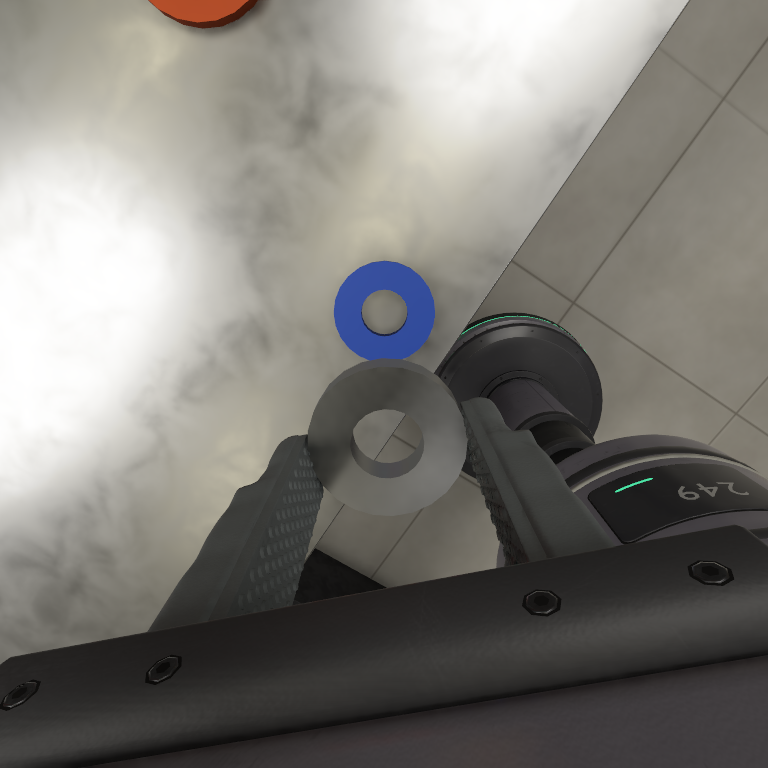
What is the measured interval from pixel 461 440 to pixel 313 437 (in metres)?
0.052

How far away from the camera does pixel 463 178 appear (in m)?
0.473

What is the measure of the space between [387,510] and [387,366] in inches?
2.11

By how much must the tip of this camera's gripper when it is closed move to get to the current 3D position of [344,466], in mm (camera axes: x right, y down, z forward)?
(-16, 6, -6)

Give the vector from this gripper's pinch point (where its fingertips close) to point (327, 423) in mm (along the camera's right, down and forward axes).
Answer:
(-22, -10, -11)

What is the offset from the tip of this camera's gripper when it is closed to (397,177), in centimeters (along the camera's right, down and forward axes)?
(1.0, -21.8, 28.9)

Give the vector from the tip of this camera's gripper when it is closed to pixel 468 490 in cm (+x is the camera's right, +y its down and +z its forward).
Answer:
(25.8, 30.5, 136.4)

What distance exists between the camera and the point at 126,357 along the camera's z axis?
1.717 feet

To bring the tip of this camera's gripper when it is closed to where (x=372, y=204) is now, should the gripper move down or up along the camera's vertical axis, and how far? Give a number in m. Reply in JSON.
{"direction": "up", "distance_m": 0.195}

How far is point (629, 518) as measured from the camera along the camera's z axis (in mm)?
445

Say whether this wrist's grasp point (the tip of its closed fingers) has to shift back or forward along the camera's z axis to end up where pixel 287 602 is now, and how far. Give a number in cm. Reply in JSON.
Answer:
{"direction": "back", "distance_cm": 5.9}

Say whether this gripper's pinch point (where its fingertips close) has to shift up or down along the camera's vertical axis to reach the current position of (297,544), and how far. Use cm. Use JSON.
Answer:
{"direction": "down", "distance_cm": 2.3}

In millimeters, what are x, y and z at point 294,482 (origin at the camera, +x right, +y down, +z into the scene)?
(-27, 30, 153)

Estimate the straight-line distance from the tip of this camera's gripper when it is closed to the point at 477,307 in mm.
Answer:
348

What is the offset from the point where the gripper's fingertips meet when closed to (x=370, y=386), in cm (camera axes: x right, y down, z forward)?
(-0.7, -2.2, -1.4)

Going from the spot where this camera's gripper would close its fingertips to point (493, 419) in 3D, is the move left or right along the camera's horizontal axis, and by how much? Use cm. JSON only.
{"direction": "right", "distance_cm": 3.2}

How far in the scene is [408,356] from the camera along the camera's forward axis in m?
0.506

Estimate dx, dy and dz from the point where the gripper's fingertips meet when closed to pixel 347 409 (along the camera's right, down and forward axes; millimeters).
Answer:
(-15, -15, -12)

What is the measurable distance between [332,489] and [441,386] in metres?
0.054

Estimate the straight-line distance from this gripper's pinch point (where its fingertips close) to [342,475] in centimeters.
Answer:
2.0
